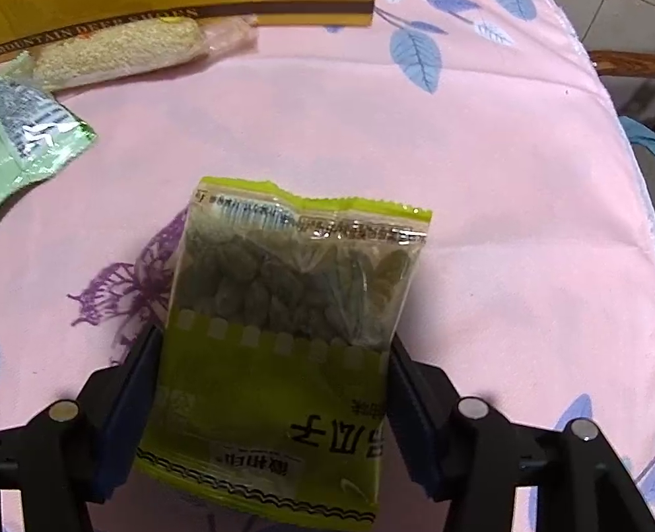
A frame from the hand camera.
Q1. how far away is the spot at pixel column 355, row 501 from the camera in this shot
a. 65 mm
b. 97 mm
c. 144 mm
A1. b

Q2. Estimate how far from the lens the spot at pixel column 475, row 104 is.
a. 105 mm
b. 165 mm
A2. b

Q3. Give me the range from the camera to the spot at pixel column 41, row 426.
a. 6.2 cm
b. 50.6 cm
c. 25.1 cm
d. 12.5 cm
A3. a

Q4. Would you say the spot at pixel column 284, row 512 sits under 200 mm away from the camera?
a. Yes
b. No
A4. a

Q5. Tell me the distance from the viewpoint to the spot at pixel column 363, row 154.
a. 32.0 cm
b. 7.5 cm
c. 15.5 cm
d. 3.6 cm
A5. c

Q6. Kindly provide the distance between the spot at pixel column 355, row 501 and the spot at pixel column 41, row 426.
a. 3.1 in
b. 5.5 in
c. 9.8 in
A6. a

